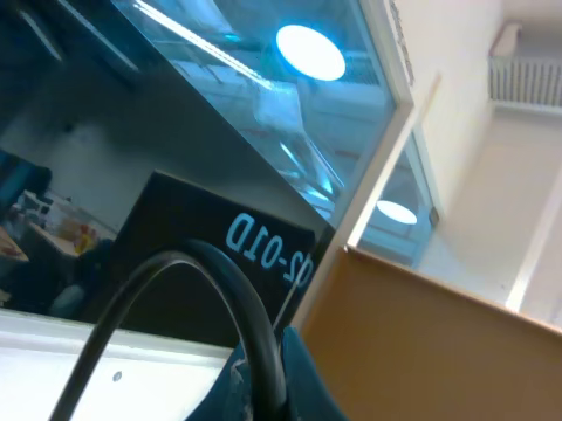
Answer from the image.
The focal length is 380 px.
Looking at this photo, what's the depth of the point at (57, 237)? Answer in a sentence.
From the viewpoint of this photo, the point at (57, 237) is 53.9 cm away.
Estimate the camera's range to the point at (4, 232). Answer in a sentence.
Relative to the camera, the point at (4, 232) sits at a depth of 48.2 cm.
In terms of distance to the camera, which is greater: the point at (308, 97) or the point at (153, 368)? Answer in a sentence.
In this photo, of the point at (308, 97) and the point at (153, 368), the more distant one is the point at (308, 97).
